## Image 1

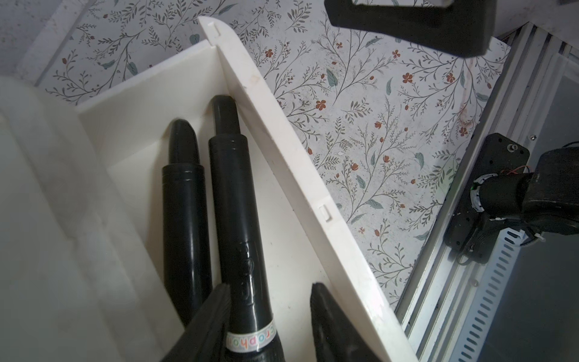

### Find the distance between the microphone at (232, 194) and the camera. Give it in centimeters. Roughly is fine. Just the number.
15

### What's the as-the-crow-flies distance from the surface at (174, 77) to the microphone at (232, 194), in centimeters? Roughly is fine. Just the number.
9

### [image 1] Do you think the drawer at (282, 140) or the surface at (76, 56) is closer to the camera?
drawer at (282, 140)

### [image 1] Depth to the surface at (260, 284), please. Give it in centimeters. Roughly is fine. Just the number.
14

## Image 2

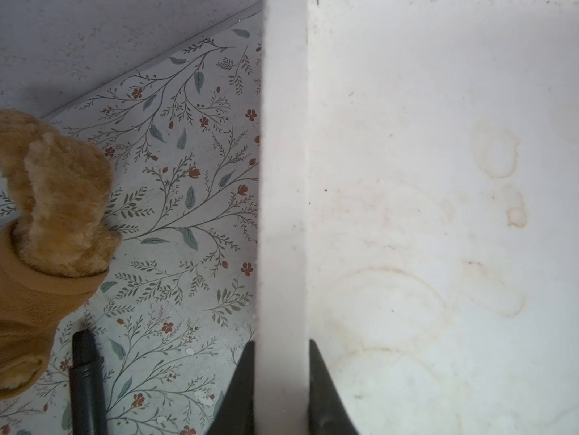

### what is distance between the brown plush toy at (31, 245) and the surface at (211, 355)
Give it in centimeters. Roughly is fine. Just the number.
22

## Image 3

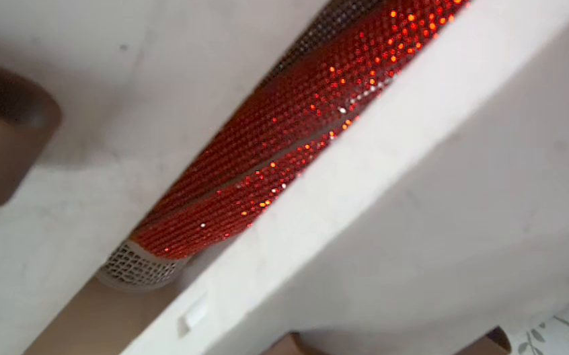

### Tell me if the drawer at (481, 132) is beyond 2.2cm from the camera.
yes

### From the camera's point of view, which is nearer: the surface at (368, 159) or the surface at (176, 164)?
surface at (368, 159)

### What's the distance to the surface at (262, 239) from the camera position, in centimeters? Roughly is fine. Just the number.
7

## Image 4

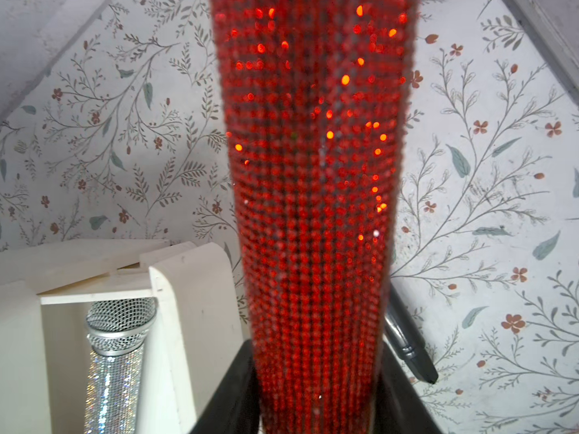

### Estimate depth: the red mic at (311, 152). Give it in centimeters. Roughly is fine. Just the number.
5

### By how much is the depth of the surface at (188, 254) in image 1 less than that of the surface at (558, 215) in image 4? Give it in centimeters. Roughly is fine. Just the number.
9

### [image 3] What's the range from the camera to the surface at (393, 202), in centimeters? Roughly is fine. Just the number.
6

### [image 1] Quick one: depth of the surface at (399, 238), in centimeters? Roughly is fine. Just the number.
33

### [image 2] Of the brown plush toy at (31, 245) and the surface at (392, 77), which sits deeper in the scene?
brown plush toy at (31, 245)

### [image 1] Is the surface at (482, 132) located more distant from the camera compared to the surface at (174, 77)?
yes

